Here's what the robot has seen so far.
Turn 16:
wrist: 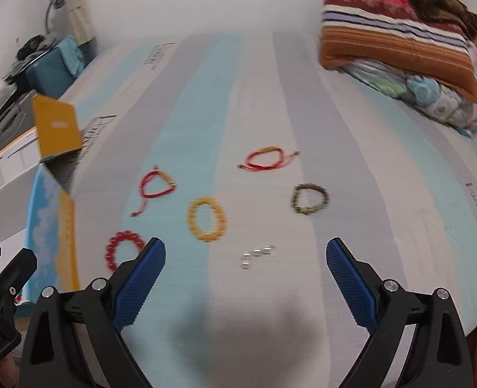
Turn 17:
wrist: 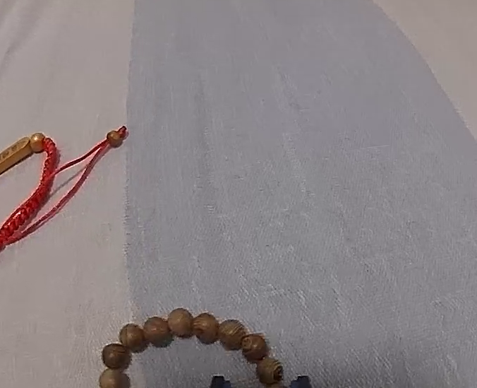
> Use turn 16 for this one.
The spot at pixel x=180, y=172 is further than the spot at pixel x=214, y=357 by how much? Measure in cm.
about 16.4 cm
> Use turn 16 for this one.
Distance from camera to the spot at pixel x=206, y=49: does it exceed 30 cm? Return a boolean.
true
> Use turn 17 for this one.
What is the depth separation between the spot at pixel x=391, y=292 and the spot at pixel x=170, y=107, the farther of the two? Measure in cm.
about 6.0 cm
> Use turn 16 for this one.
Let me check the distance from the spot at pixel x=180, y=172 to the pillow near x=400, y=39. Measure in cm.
about 80.1 cm
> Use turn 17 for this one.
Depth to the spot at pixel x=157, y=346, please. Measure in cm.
about 12.3 cm
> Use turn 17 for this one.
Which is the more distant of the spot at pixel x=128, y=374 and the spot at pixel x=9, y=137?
the spot at pixel x=9, y=137
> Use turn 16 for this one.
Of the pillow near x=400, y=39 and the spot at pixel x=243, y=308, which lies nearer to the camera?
the spot at pixel x=243, y=308
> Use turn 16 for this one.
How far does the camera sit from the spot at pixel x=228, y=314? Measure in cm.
about 23.0 cm
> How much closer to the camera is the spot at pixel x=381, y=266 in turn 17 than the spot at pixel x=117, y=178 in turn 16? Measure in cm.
22.3 cm
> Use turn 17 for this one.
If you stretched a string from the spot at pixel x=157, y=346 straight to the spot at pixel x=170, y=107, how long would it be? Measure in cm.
about 10.7 cm
